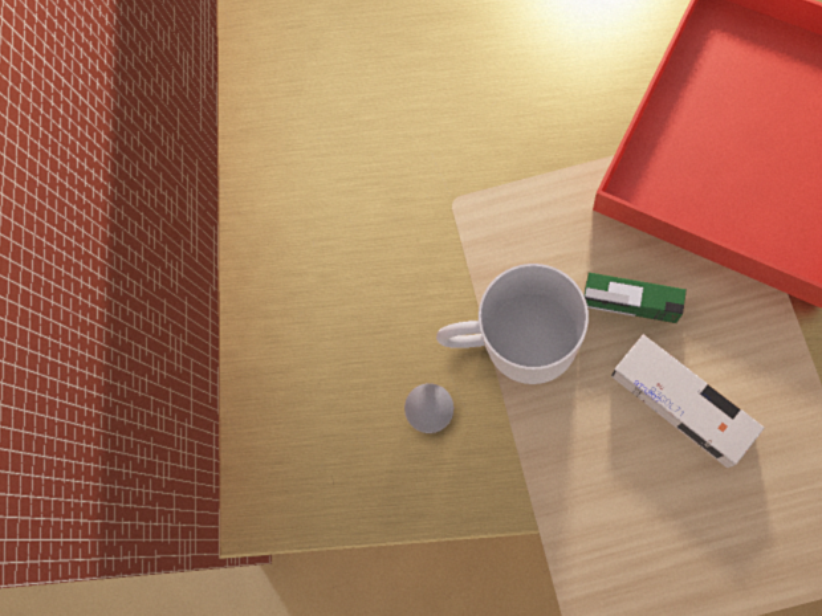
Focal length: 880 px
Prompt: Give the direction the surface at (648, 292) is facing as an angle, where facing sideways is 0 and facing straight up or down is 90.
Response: 90°

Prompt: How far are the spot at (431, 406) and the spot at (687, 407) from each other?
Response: 198 millimetres

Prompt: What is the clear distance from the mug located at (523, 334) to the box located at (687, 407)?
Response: 32 millimetres

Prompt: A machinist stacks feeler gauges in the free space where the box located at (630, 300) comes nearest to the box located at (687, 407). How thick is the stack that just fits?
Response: 22 millimetres

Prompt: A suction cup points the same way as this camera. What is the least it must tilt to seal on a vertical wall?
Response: 74°

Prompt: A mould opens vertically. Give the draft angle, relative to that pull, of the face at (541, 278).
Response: 2°

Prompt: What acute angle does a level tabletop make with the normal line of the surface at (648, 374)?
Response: 90°

